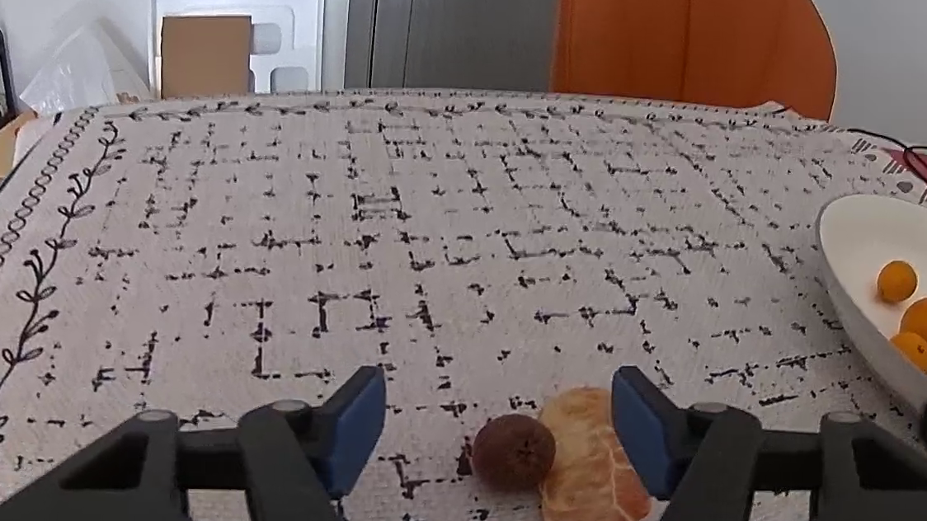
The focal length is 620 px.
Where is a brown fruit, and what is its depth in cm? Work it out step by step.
Pixel: (512, 452)
Edge pixels: (473, 443), (553, 463)
Apparent size = sqrt((553 - 473)^2 + (463 - 443)^2) = 82 px
Physical size ≈ 2.5 cm
Distance from the camera = focal length * physical size / apparent size = 620 * 2.5 / 82 = 18.9 cm
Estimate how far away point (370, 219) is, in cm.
29.7
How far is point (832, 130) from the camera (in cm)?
54.2
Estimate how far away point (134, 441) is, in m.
0.080
